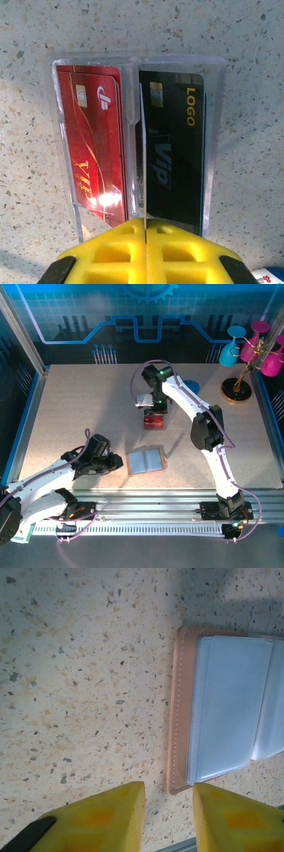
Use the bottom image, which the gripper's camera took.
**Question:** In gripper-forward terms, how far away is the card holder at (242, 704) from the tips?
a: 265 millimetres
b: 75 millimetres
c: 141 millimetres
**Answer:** b

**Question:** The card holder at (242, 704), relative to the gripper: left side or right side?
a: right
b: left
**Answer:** a

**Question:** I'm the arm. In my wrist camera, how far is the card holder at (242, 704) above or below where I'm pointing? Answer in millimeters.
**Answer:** Up by 5 millimetres.

